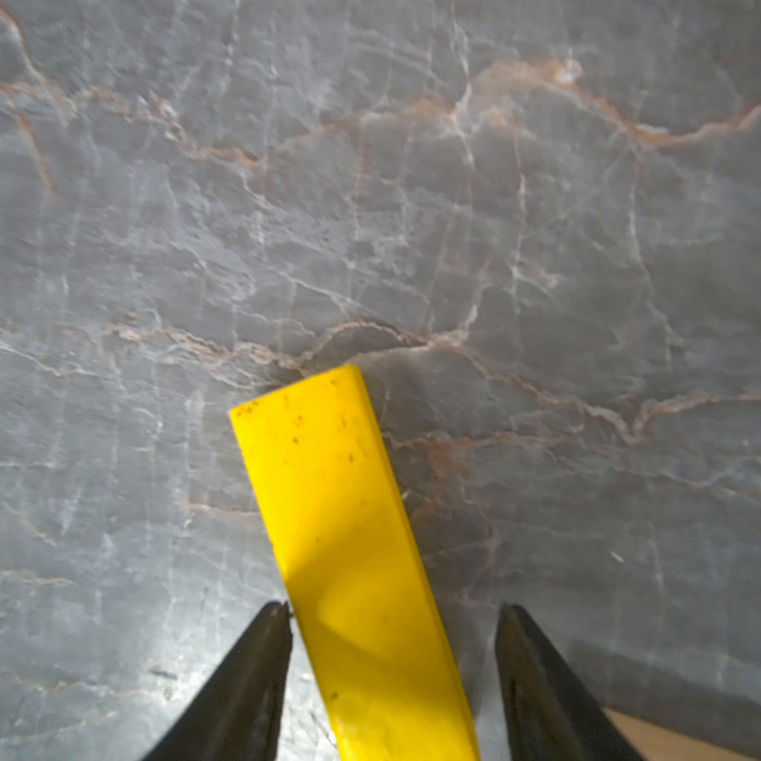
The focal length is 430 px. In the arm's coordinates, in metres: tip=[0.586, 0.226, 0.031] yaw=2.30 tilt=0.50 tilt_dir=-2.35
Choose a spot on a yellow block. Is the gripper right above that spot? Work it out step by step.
Yellow block: at (309, 437)
Going straight down, the gripper lands at: (401, 624)
Error right in the picture ≈ -0.020 m
Error up in the picture ≈ 0.039 m
Picture right, in the arm's axes = (cos(yaw), sin(yaw)) = (cos(2.30), sin(2.30)) = (-0.666, 0.746)
Picture up, in the arm's axes = (-sin(yaw), cos(yaw)) = (-0.746, -0.666)
Move = error right × picture right + error up × picture up = -0.020 × (-0.666, 0.746) + 0.039 × (-0.746, -0.666) = (-0.016, -0.041) m
New position = tip + move = (0.586, 0.226) + (-0.016, -0.041) = (0.570, 0.185) m
Length of the move = √((-0.016)² + (-0.041)²) = 0.044 m
Lined up (within 0.02 m)? 0.044 ≥ 0.02, so no
